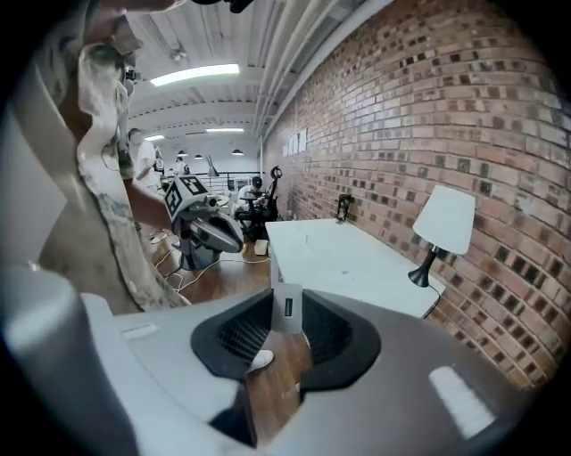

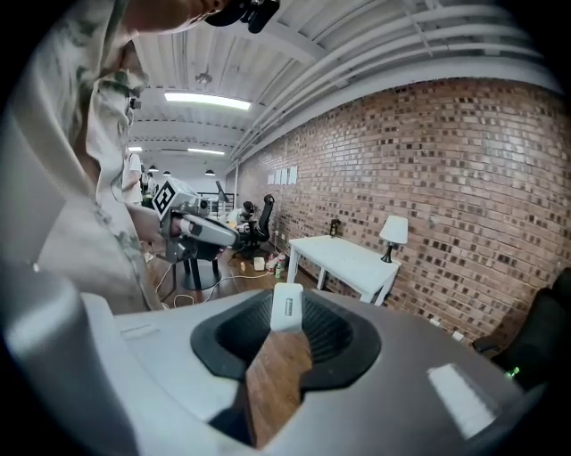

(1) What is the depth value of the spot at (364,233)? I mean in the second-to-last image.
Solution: 0.746 metres.
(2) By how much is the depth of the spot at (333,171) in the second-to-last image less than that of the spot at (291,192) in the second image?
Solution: 1.103 metres.
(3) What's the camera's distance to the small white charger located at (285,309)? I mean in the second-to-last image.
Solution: 0.097 metres.
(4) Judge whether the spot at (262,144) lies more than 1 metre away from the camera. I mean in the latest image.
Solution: Yep.
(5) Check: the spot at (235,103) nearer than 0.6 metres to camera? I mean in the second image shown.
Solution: Nope.
